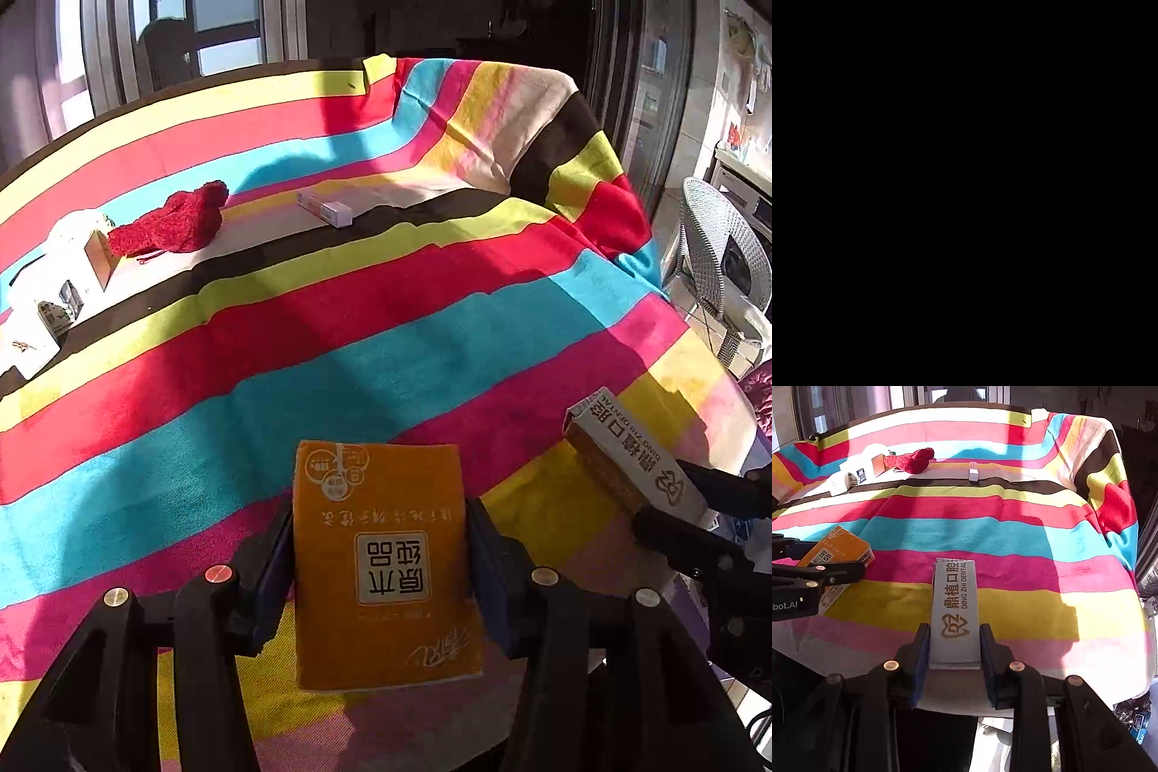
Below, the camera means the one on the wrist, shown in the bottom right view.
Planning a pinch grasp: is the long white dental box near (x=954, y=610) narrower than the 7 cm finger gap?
Yes.
